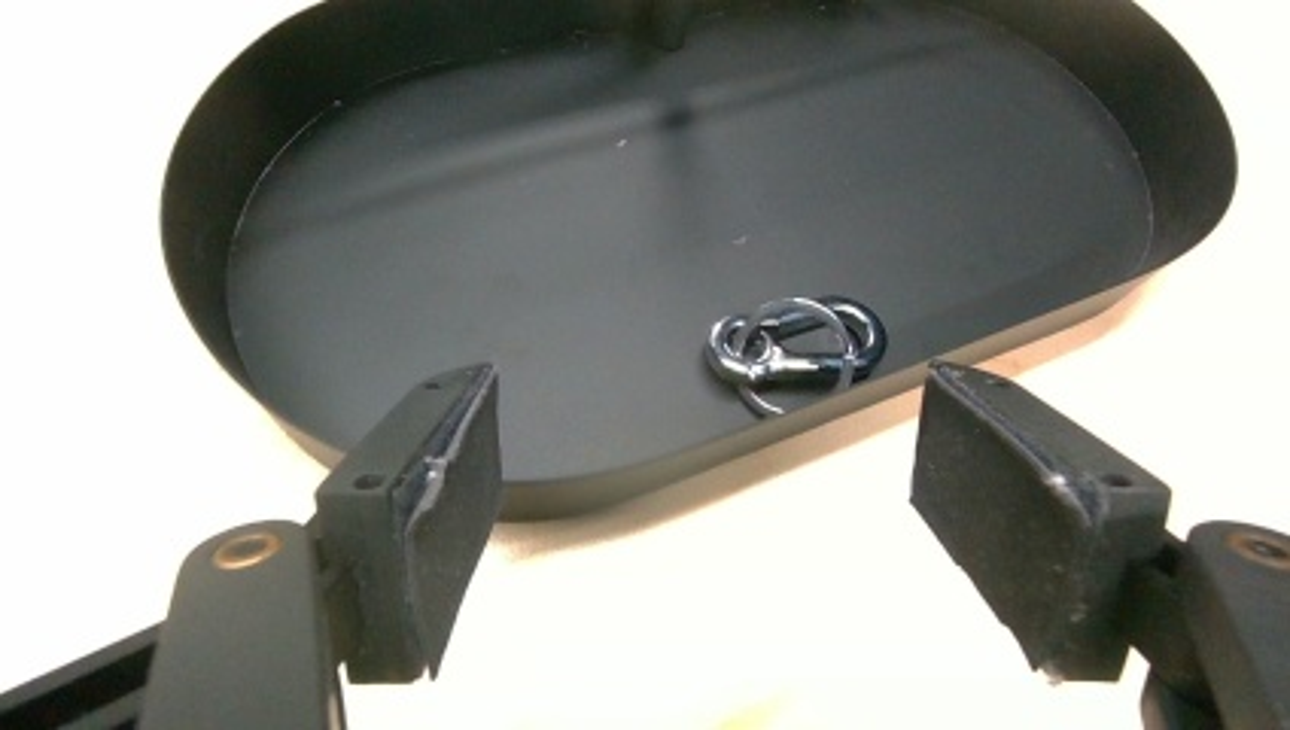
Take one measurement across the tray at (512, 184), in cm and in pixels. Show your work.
Actual span ≈ 26.5 cm
Edge pixels: (168, 260), (1169, 260)
Span in the image = 1169 - 168 = 1001 px
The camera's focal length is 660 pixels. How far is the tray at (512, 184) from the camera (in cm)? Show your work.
Depth = focal length × actual span / span in the image = 660 × 26.5 / 1001 = 17.5 cm
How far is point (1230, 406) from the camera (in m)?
0.187
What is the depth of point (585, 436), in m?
0.158
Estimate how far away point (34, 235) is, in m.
0.166
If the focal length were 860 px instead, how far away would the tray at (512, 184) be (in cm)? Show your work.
Depth = focal length × actual span / span in the image = 860 × 26.5 / 1001 = 22.8 cm
